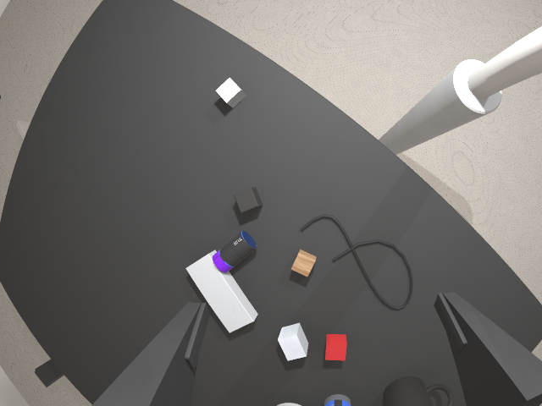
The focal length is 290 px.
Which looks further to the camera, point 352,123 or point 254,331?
point 254,331

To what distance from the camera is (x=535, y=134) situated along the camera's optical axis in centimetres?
98.7

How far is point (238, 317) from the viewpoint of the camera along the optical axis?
408 millimetres

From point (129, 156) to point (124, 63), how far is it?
18.6 centimetres

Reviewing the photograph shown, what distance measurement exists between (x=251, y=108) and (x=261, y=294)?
0.929ft

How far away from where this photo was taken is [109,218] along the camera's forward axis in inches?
18.90

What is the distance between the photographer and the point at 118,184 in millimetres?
471

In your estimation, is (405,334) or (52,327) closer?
(405,334)

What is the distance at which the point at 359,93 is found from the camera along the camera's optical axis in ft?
3.878

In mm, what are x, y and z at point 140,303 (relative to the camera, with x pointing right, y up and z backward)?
(-250, -186, -479)

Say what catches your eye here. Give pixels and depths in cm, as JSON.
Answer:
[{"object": "cube", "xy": [303, 263], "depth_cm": 38.4}, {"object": "block", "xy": [248, 200], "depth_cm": 39.2}, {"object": "box", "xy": [222, 293], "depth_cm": 41.0}, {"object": "battery", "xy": [234, 251], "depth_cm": 39.6}]

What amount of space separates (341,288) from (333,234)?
0.084 metres

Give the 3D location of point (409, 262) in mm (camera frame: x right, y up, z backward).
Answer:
(201, -89, -377)

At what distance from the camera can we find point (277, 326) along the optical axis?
42.5 centimetres

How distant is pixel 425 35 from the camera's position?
1.087 m

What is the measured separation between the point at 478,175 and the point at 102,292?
1476 millimetres

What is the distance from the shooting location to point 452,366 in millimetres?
368

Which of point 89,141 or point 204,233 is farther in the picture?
point 89,141
